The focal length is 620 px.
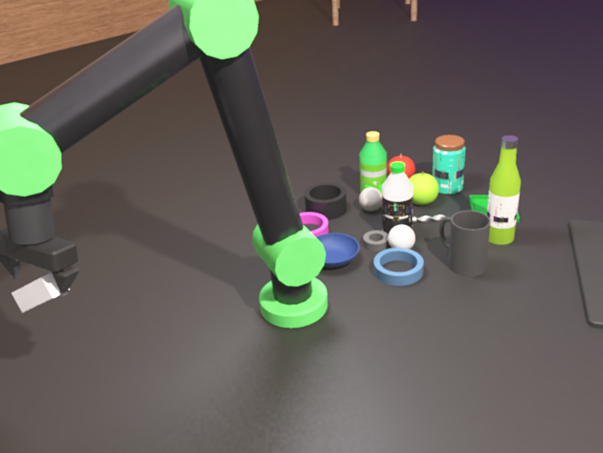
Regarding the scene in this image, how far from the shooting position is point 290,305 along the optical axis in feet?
3.741

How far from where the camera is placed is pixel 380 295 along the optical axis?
1202mm

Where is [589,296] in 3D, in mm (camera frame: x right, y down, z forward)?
(527, 128, 1133)

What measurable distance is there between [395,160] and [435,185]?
5.94 inches

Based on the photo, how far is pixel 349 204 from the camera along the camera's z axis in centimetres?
151.6

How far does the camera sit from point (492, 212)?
4.239 feet

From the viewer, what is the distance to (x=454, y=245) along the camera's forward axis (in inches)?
47.85

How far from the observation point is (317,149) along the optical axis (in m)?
1.806

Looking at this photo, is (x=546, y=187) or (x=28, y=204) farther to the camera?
(x=546, y=187)

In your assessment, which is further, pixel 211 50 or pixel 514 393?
pixel 514 393

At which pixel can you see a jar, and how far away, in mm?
(449, 164), 1470 mm

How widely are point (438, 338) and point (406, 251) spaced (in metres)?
0.241

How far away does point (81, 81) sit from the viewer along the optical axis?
0.831 meters

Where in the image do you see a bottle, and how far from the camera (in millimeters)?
(397, 199), 1301 millimeters

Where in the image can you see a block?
(36, 292)

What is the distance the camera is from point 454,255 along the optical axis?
1225mm

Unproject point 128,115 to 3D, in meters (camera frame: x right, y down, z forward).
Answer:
(-0.604, -0.388, 2.167)

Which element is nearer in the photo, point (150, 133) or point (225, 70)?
point (225, 70)

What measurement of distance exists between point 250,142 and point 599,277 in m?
0.721

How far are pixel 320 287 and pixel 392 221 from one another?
0.834 ft
